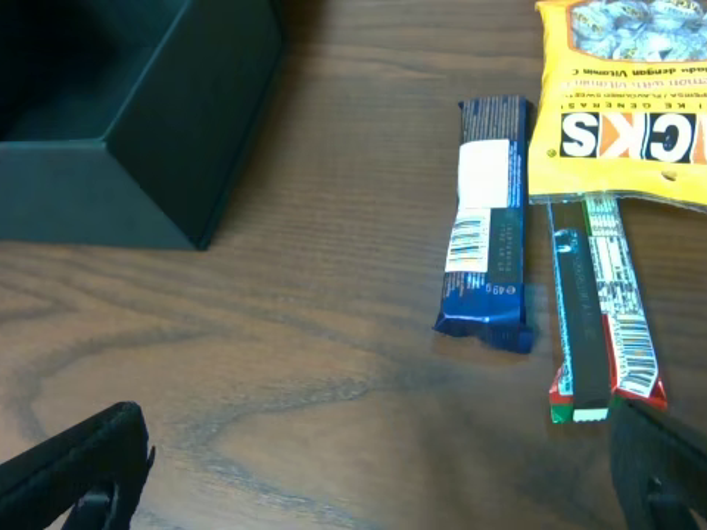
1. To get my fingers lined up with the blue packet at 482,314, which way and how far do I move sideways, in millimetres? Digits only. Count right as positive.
41
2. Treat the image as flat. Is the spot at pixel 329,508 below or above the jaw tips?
below
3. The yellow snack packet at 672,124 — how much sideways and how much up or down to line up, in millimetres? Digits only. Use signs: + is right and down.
121, -42
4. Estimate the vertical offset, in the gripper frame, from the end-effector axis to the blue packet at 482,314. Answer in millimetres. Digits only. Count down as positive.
21
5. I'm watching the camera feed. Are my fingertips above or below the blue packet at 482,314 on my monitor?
below
